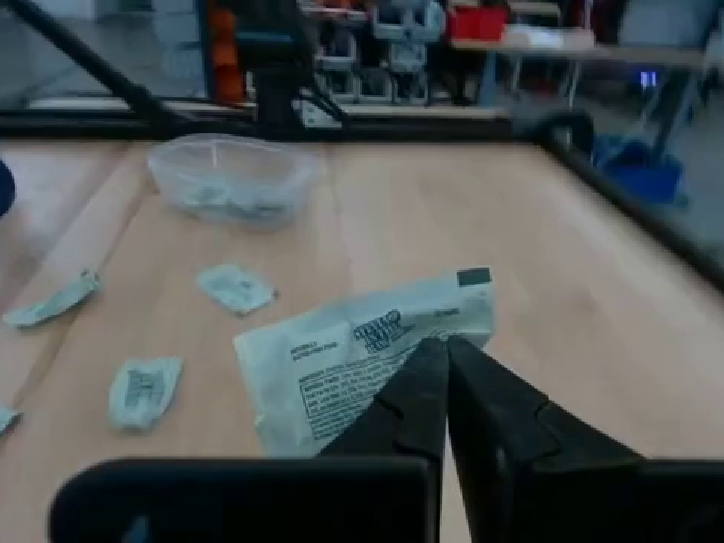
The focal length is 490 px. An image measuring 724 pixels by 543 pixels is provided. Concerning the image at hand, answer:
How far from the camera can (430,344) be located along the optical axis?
100 millimetres

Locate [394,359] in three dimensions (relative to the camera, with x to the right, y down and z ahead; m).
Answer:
(0.008, 0.022, 0.120)

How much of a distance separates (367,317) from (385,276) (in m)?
0.27

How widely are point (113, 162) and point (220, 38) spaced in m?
2.09

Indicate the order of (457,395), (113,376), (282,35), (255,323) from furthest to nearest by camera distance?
(282,35) > (255,323) > (113,376) > (457,395)

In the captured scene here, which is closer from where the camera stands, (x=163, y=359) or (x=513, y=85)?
(x=163, y=359)

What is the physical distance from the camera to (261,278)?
381 millimetres

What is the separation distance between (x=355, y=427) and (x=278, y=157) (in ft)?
1.68

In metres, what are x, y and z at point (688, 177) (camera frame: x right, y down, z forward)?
(2.013, -0.582, 2.871)

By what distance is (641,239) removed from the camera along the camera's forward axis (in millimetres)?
460

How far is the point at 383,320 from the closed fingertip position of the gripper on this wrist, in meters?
0.02

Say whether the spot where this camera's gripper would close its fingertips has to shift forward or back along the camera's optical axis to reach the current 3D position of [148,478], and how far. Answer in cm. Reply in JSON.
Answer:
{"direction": "back", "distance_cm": 7.2}

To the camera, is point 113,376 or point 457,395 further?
point 113,376

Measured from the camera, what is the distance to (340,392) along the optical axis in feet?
0.39

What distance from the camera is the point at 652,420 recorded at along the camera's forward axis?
272 millimetres

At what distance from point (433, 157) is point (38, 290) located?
0.45 meters

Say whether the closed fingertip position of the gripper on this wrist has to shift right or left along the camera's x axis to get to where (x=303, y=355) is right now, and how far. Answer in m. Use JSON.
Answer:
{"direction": "left", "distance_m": 0.032}

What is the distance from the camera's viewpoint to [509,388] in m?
0.08

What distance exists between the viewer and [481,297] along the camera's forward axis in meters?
0.12

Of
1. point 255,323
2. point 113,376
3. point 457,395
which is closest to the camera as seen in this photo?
point 457,395

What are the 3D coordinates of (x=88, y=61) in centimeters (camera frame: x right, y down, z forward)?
(-30.5, -23.5, 56.4)

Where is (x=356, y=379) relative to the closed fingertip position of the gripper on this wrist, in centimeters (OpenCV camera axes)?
(-1.9, 0.7, 1.1)

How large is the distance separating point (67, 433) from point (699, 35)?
278.2 centimetres

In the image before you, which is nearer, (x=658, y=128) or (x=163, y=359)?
(x=163, y=359)

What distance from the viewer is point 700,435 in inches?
10.37

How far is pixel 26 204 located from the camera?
1.535ft

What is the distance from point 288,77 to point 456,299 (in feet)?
1.83
